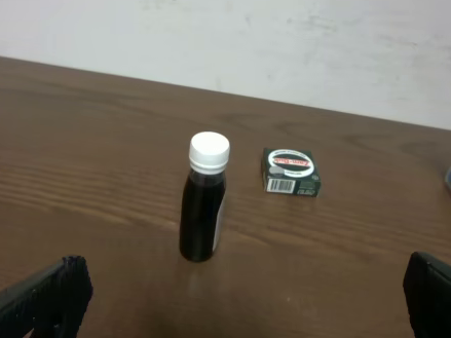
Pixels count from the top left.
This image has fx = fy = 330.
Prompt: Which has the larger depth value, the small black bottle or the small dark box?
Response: small dark box

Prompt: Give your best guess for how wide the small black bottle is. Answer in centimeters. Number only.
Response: 3

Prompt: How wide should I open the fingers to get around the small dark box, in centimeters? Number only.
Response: 6

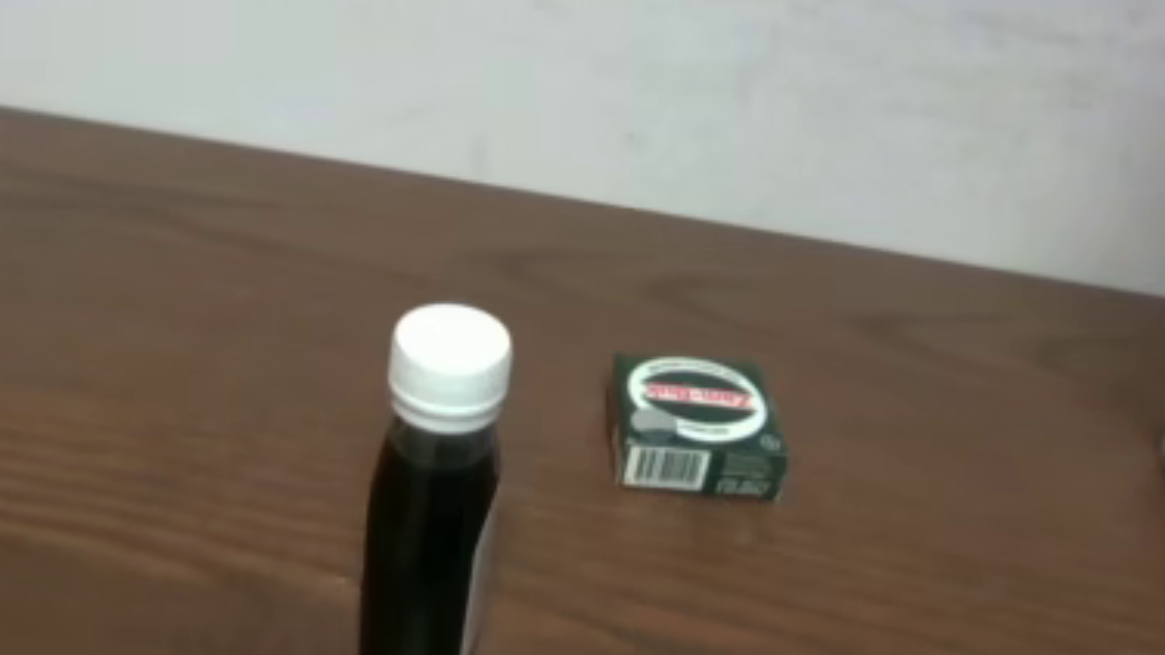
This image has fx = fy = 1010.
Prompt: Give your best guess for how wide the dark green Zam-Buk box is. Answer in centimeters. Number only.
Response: 7

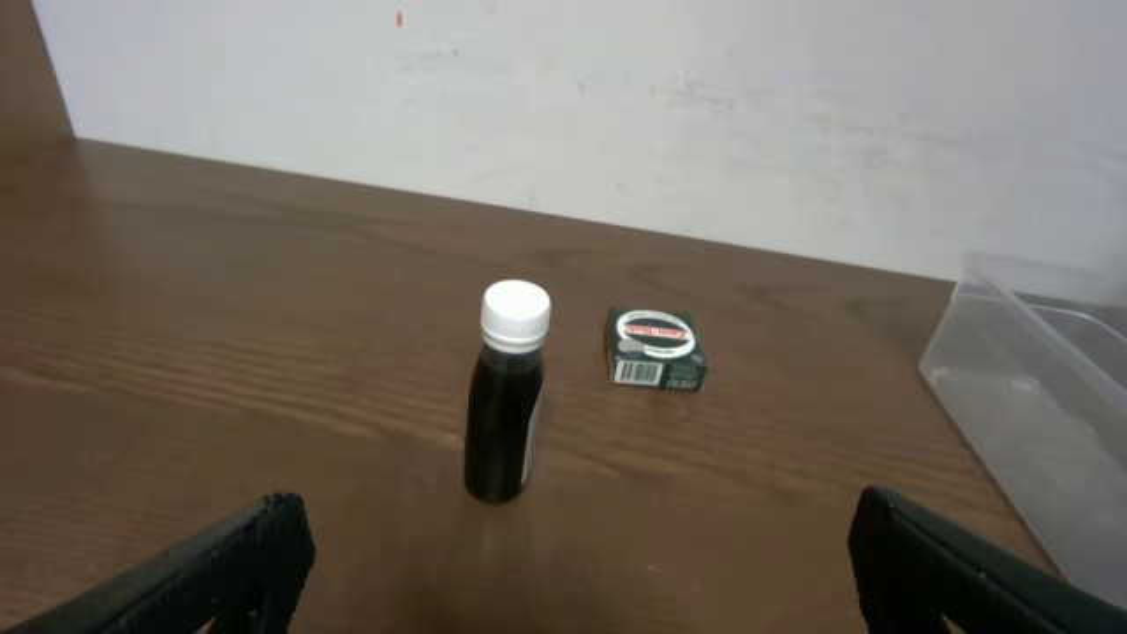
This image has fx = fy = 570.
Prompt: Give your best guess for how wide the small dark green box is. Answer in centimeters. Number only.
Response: 7

